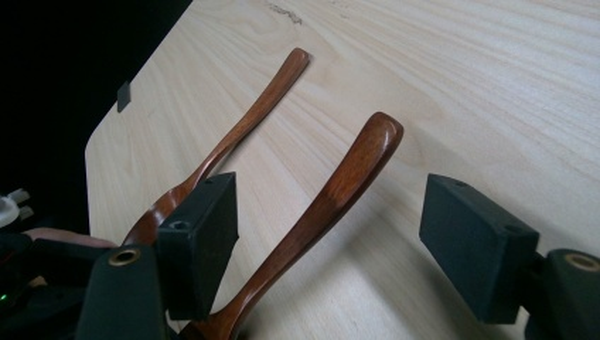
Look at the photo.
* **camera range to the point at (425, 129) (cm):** 14
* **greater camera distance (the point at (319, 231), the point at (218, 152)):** point at (218, 152)
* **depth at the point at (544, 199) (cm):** 10
